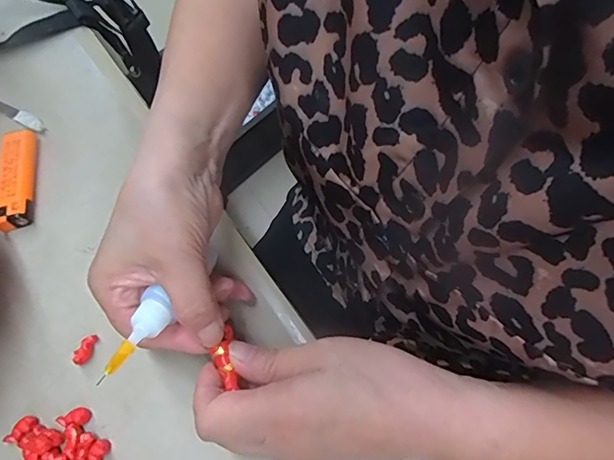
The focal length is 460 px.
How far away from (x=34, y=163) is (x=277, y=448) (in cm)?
27.3

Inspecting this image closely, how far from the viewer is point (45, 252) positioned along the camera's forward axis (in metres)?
0.306

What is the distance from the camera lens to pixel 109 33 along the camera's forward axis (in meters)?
0.431

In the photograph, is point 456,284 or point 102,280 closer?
point 456,284

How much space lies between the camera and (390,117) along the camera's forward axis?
19.6cm

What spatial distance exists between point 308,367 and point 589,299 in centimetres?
12.3

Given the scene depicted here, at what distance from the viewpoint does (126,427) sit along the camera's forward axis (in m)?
0.262

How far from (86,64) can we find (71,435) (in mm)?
296

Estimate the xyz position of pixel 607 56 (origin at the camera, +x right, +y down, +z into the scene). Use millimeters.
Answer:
(78, -45, 120)

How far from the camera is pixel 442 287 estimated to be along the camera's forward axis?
0.721 ft

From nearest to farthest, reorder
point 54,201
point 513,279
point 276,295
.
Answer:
point 513,279 < point 276,295 < point 54,201

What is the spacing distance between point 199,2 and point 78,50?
16.1 centimetres

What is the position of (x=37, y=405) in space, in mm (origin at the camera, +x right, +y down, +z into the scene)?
(-158, 103, 268)

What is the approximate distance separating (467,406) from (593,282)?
8.1 centimetres

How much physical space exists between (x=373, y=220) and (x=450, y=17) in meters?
0.099

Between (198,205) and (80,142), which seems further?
(80,142)

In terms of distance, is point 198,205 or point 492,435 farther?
point 198,205

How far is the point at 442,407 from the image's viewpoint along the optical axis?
0.684 ft

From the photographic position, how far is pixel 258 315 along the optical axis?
0.950 ft

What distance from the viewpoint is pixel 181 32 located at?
0.968 feet

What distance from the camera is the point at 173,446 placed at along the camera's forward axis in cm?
25.6

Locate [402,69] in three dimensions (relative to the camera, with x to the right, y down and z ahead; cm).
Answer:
(3.9, -6.5, 18.6)

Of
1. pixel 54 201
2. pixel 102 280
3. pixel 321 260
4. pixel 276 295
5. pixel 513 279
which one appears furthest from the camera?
pixel 321 260
